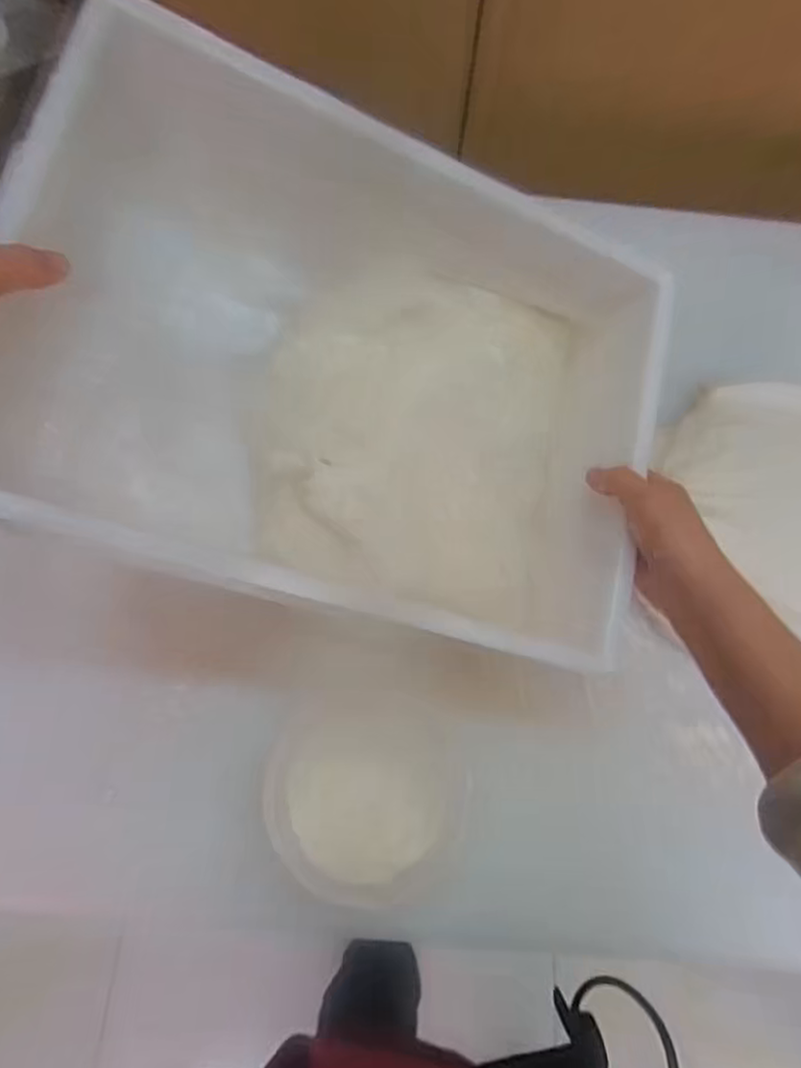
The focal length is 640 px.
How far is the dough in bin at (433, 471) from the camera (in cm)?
49.5
